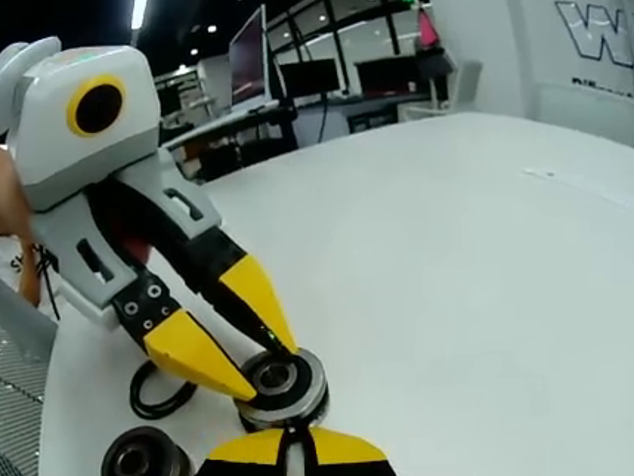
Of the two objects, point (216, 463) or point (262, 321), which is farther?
point (262, 321)

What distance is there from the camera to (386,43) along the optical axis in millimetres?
2831

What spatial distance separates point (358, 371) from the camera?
0.463ft

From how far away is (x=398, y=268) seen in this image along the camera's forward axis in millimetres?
214

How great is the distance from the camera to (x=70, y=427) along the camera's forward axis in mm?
118

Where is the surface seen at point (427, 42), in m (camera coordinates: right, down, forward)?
(0.785, -1.386, 1.781)

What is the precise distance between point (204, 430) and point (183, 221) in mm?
101

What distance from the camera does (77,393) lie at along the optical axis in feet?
0.47

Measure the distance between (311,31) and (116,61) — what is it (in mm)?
4342

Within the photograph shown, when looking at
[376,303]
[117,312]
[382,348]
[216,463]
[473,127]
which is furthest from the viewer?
[473,127]

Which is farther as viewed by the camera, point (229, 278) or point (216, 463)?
point (229, 278)

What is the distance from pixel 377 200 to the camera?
33.1 cm

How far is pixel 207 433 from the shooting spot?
0.12 metres

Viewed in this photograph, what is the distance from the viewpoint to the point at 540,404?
99mm

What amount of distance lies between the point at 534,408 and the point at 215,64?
4.90 metres

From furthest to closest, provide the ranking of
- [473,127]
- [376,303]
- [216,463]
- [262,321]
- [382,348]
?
[473,127] → [376,303] → [382,348] → [262,321] → [216,463]

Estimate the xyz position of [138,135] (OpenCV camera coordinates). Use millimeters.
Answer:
(-80, -49, 121)

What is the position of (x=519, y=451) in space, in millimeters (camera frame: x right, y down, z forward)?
(84, 81, 84)

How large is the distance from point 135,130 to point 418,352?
0.564 feet

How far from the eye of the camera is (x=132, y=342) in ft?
0.61

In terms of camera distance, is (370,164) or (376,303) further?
(370,164)

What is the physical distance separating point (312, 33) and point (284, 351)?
4373mm

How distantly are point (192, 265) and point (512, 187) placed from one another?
13.76 inches
